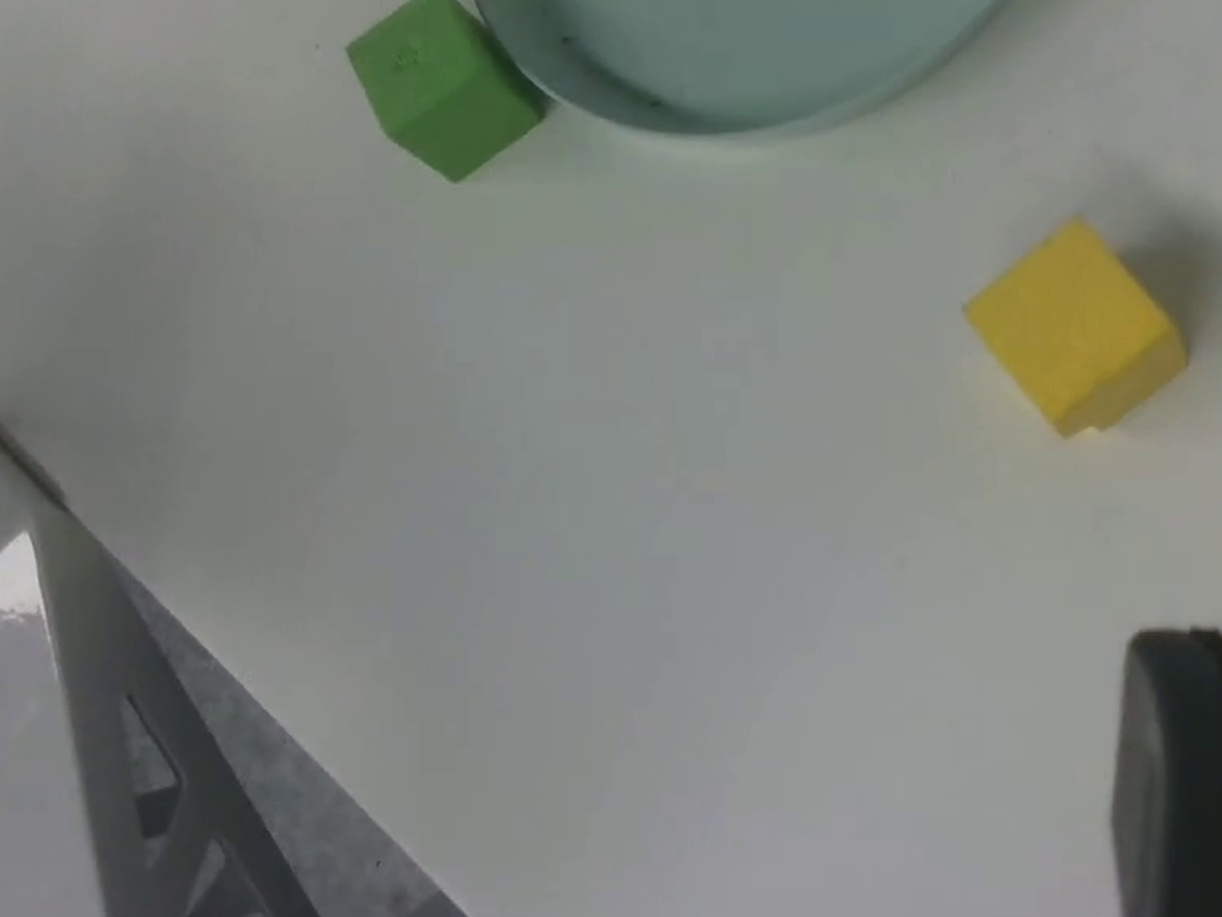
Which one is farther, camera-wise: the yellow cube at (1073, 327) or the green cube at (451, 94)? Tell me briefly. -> Looks like the green cube.
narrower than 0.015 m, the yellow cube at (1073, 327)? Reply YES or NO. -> NO
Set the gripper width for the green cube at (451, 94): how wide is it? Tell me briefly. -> Maybe 0.039 m.
